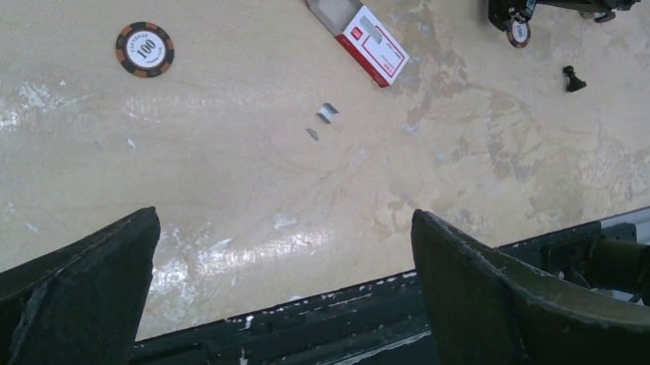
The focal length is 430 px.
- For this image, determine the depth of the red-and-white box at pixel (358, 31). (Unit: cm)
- Looks like 37.7 centimetres.
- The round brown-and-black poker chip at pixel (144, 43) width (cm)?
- 3.9 centimetres
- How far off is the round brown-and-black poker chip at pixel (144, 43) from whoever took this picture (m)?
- That's 0.307 metres.
